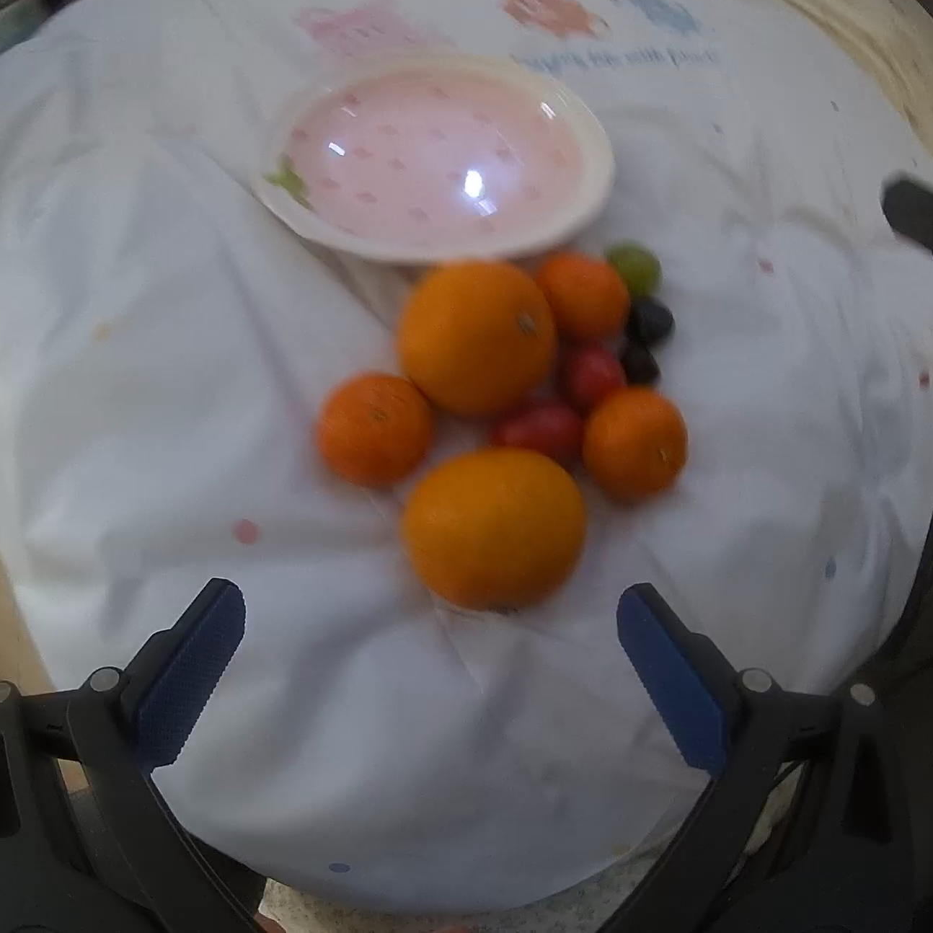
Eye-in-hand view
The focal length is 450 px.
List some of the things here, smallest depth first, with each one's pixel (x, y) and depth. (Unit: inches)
1. orange fruit: [497, 528]; 5.1 in
2. orange fruit: [476, 338]; 5.8 in
3. orange fruit: [635, 446]; 5.8 in
4. orange fruit: [373, 429]; 6.0 in
5. orange fruit: [587, 300]; 6.6 in
6. dark purple grape: [640, 367]; 6.9 in
7. green round fruit: [640, 270]; 7.0 in
8. dark purple grape: [649, 322]; 7.1 in
9. pink oval plate: [427, 157]; 8.5 in

